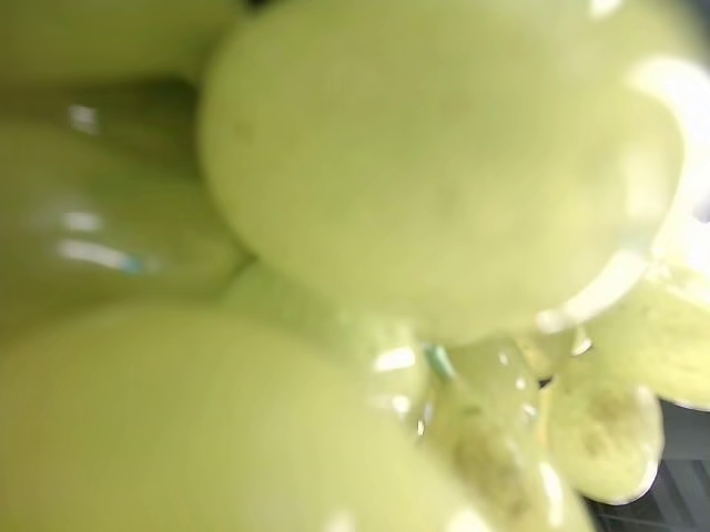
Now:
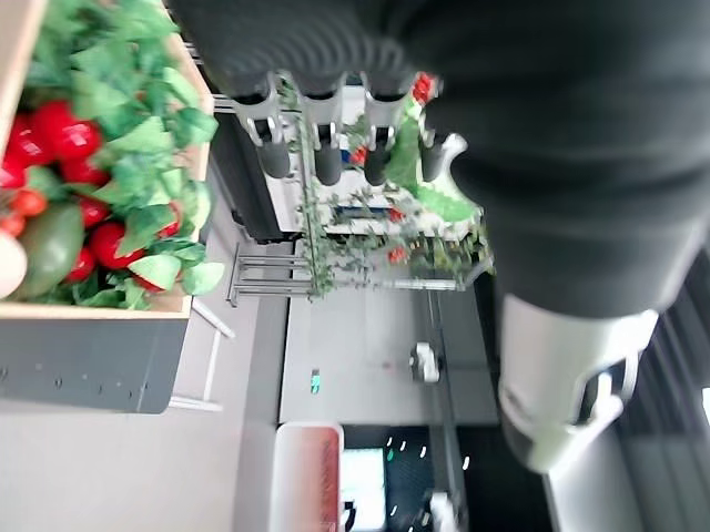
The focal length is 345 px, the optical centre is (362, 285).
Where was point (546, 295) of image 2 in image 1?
moved
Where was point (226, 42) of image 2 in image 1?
moved
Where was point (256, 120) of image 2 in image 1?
moved
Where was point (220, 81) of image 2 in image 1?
moved
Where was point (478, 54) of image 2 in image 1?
moved
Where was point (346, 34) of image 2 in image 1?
moved
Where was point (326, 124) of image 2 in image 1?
moved
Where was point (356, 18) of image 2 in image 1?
moved
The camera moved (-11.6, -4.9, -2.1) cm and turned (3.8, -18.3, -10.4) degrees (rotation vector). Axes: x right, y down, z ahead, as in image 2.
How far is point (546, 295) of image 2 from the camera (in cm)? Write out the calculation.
Match in image 1: it moved, so can't triangulate
Depth ≈ 8.2 cm
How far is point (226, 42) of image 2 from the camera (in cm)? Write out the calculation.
Match in image 1: it moved, so can't triangulate
Depth ≈ 7.1 cm
